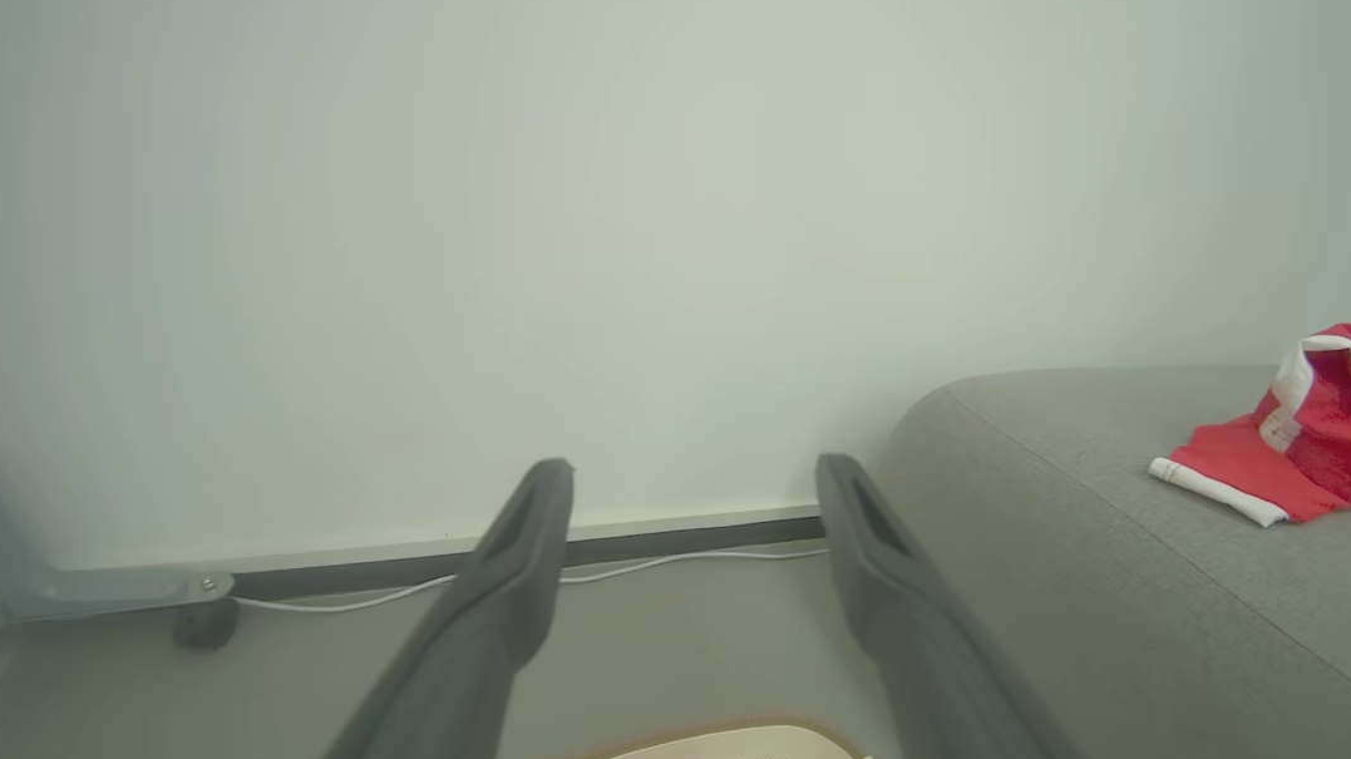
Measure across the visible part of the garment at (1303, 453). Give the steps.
True size ≈ 13.5 cm
Edges: (1291, 348), (1312, 519)
Size in the image = √((1312 − 1291)² + (519 − 348)²) = 172 px
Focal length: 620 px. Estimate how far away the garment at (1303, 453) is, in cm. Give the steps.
Depth = focal length × true size ÷ size in the image = 620 × 13.5 ÷ 172 = 48.7 cm
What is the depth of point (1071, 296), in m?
0.885
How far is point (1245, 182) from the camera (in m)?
0.852
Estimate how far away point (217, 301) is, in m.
0.563
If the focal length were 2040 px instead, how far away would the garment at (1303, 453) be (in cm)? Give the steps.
Depth = focal length × true size ÷ size in the image = 2040 × 13.5 ÷ 172 = 160.1 cm
